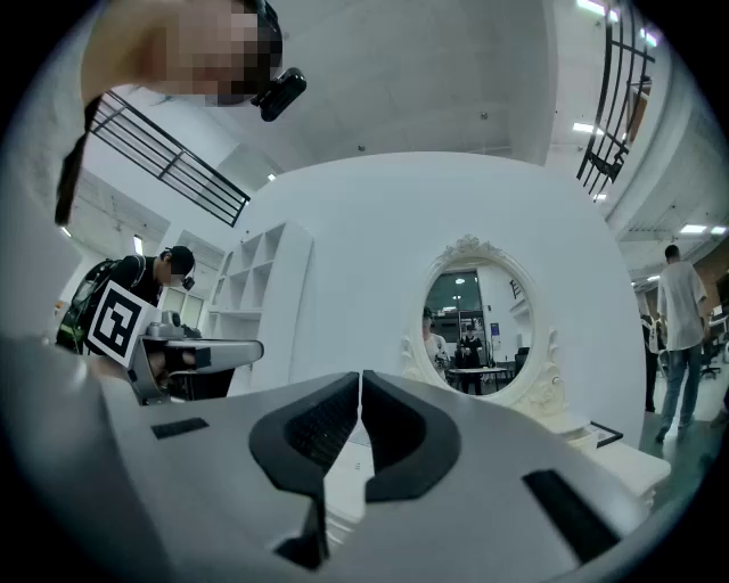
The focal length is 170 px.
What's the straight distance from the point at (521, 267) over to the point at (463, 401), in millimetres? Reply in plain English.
About 784 mm apart.
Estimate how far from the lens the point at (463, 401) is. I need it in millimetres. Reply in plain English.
It's roughly 64 mm from the lens.
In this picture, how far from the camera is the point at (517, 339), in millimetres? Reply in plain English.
Roughly 528 mm from the viewpoint.
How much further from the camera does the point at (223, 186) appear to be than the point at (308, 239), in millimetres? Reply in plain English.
Estimated 1267 mm.
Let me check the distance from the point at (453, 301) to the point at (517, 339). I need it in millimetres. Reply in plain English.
Around 306 mm, point to point.
